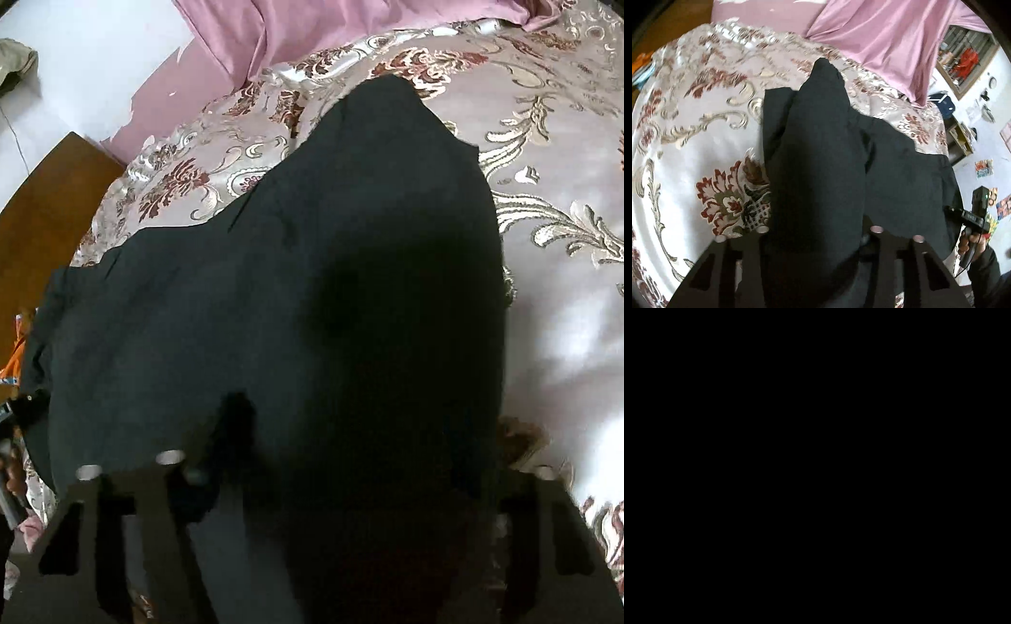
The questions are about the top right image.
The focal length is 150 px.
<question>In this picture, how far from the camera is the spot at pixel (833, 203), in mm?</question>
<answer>88 millimetres, roughly.</answer>
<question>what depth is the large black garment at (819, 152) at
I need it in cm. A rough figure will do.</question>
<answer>About 10 centimetres.</answer>
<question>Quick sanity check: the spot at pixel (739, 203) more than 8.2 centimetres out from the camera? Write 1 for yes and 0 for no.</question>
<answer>1</answer>
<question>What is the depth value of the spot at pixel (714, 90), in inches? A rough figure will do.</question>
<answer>7 inches from the camera.</answer>
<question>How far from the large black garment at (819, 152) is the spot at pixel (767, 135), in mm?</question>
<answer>Looks like 75 millimetres.</answer>
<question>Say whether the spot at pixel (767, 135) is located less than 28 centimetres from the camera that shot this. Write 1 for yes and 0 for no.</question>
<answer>1</answer>
